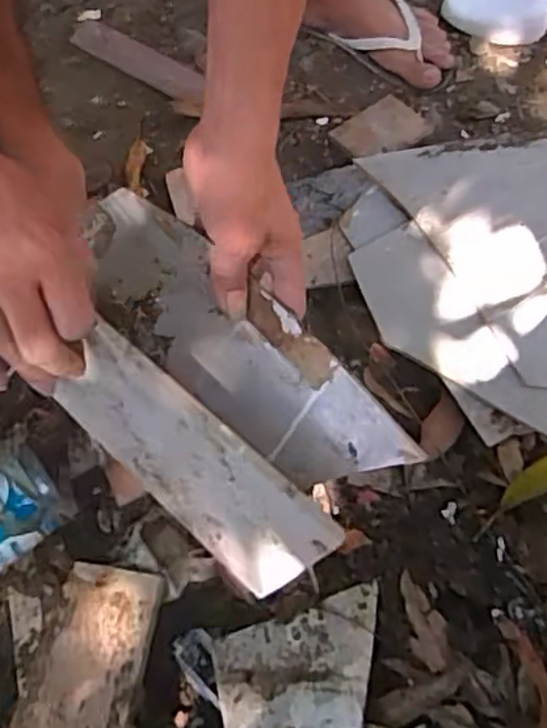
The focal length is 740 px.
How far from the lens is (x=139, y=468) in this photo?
1.720ft

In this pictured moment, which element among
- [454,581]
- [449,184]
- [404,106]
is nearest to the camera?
[454,581]

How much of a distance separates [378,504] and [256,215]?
0.366 m

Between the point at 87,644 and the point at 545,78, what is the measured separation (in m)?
0.816

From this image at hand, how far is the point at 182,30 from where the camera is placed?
968mm

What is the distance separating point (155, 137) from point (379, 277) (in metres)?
0.356

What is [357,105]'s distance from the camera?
35.73 inches

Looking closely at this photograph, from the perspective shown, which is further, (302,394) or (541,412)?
(541,412)

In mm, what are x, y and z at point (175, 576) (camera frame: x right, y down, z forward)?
(-87, 178, 692)

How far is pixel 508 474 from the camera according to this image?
0.717m

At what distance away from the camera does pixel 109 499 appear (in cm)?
73.6

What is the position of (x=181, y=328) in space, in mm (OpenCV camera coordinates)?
(-66, -28, 529)

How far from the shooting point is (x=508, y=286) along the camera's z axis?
2.379 feet

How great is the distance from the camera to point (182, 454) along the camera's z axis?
480 millimetres

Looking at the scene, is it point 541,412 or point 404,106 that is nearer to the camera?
point 541,412

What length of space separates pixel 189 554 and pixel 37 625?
5.62 inches

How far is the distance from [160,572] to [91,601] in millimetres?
64

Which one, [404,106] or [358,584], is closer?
[358,584]

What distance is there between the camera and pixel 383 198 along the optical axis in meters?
0.801

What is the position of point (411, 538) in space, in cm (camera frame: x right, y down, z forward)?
(12.3, 14.9, 71.3)

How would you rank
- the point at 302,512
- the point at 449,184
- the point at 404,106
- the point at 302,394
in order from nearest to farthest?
1. the point at 302,512
2. the point at 302,394
3. the point at 449,184
4. the point at 404,106

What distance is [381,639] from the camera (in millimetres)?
677

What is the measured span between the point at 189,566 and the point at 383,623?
0.172 meters
